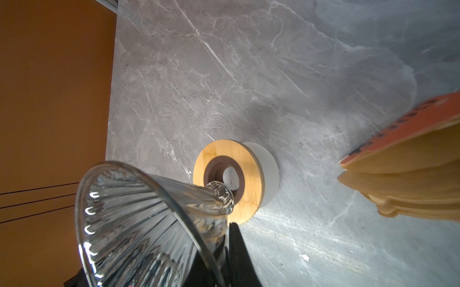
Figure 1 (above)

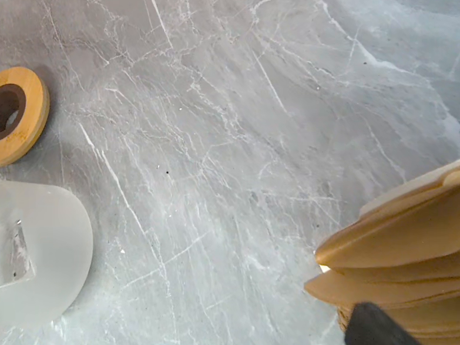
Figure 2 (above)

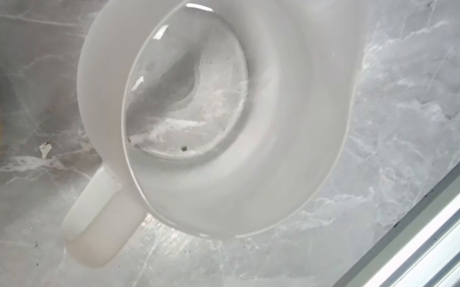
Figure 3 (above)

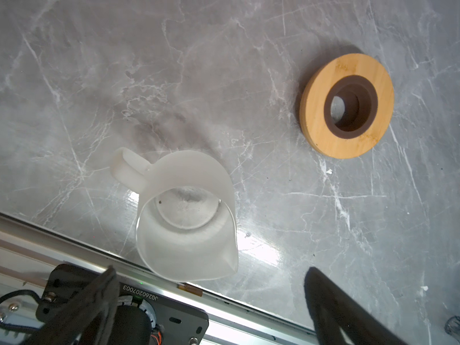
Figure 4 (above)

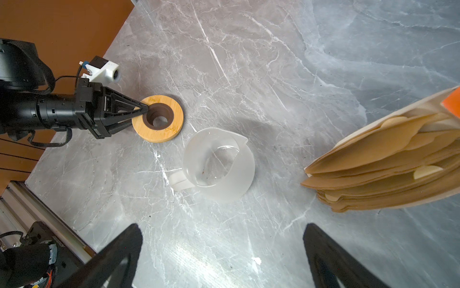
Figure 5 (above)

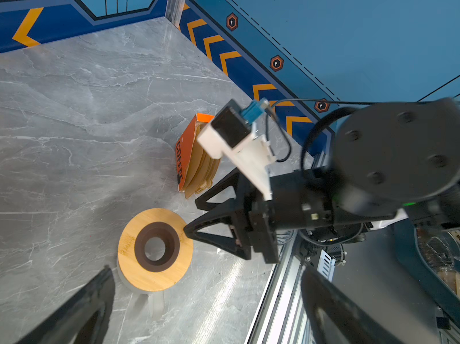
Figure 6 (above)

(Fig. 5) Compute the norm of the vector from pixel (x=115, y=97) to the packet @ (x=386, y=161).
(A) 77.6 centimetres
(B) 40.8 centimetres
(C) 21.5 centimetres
(B) 40.8 centimetres
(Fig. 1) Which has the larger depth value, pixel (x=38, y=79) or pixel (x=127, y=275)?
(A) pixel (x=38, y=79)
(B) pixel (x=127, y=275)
(A) pixel (x=38, y=79)
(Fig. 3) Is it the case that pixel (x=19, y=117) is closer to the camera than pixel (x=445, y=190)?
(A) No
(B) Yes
(B) Yes
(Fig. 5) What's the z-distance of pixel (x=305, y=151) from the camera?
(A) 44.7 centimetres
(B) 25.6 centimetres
(B) 25.6 centimetres
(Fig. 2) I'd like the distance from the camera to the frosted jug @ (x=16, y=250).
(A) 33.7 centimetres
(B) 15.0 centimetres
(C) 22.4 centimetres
(A) 33.7 centimetres
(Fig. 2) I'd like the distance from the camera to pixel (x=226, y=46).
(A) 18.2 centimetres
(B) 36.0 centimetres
(B) 36.0 centimetres
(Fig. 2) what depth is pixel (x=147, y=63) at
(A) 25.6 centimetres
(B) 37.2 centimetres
(B) 37.2 centimetres
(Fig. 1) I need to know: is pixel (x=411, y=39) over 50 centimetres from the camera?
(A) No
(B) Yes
(A) No
